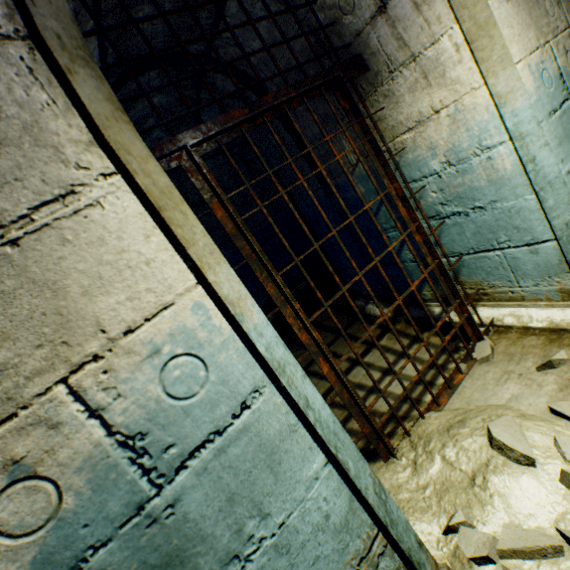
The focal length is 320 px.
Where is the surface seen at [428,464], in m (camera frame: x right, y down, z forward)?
(0.77, 0.96, 1.73)

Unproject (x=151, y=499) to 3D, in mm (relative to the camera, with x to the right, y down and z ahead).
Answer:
(-308, 496, 765)

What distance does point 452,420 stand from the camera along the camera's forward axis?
1.87 metres

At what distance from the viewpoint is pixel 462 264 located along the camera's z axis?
7.89ft

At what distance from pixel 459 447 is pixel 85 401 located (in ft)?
5.71

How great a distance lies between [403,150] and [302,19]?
110 cm

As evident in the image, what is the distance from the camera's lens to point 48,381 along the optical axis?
691mm

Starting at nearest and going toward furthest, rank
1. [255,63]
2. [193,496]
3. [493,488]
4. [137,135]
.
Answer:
[193,496]
[137,135]
[493,488]
[255,63]

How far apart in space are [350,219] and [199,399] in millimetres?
1358

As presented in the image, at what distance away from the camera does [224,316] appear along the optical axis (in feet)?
2.86

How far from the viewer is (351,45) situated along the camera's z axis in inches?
78.3

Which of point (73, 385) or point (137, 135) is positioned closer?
point (73, 385)

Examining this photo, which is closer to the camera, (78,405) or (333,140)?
(78,405)

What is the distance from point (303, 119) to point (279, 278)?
176cm

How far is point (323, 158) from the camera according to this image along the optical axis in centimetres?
283

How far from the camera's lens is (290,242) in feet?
21.4

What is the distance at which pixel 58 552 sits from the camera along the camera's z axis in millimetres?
688

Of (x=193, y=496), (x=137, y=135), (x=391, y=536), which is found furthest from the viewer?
(x=391, y=536)

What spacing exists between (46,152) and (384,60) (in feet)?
6.55

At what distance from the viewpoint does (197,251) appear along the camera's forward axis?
855mm

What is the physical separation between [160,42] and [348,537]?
298cm

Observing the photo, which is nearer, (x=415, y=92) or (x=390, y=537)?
(x=390, y=537)

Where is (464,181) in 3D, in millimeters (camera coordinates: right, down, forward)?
(1159, -674, 2000)
